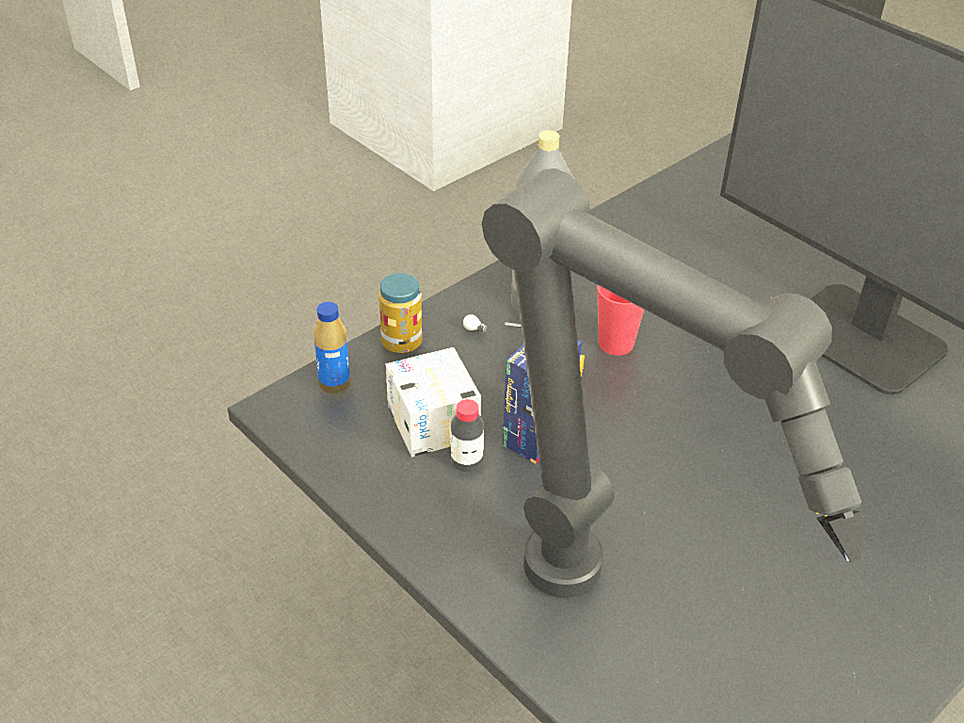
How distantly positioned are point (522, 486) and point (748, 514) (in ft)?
1.004

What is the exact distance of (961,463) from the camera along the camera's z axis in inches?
63.37

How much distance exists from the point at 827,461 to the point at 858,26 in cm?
73.6

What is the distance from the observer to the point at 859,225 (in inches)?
67.00

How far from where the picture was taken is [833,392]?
171.3cm

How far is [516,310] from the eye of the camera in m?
1.834

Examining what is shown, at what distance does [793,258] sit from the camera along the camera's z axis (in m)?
1.955

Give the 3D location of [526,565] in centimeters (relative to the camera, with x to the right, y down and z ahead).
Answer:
(5.6, 25.6, 143.5)

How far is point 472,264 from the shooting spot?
3.037m

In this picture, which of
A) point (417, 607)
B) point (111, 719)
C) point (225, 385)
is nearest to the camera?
point (111, 719)

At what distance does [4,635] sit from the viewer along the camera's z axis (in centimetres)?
216.4

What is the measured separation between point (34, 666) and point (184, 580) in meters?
0.310

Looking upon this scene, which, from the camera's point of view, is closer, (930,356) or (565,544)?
(565,544)

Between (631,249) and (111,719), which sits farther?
(111,719)

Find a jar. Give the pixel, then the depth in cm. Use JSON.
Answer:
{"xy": [400, 313], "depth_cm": 169.7}

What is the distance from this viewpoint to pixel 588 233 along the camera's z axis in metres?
1.122

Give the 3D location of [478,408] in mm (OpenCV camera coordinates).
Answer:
(-5, 65, 1585)

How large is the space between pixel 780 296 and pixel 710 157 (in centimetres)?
109.8
